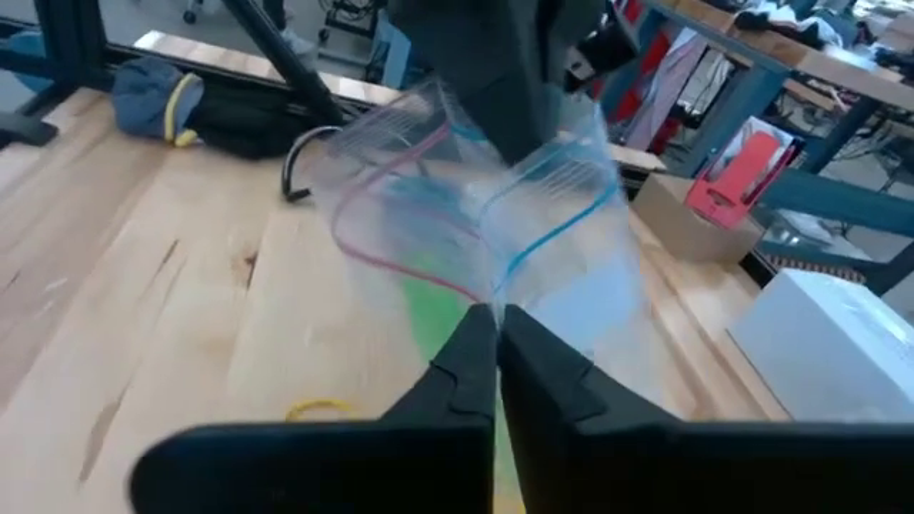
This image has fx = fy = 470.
Q: The white box @ (823, 337) relative to the end effector axis, up/down, as seen from the wrist camera? Use millimeters. Count up as positive.
A: -130
Q: Left/right offset of the white box @ (823, 337) with respect to the end effector? Use millimeters. Count right as positive.
A: 274
Q: After a 500 mm push forward along its pointing axis, is the end effector still shy of the white box @ (823, 337)?
A: No.
